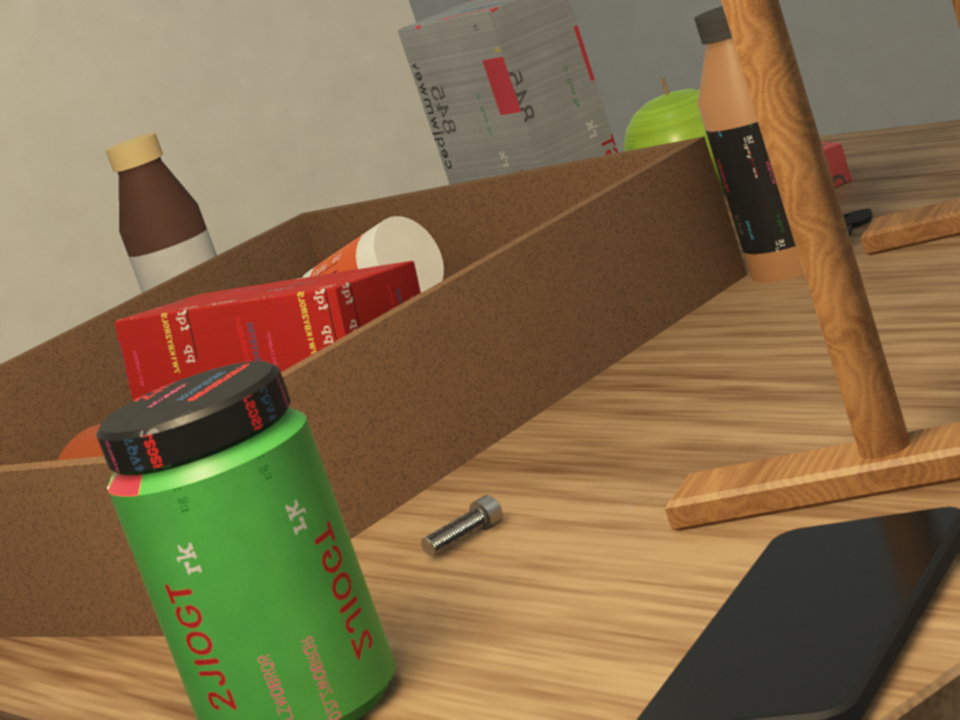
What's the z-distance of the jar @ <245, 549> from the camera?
718 mm
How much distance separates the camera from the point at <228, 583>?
719 mm
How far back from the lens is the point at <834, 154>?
1291 mm
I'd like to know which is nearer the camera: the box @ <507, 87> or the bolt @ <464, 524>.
The bolt
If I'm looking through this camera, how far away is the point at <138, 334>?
1050 mm
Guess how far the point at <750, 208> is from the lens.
1122 mm
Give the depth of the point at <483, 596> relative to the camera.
821 mm
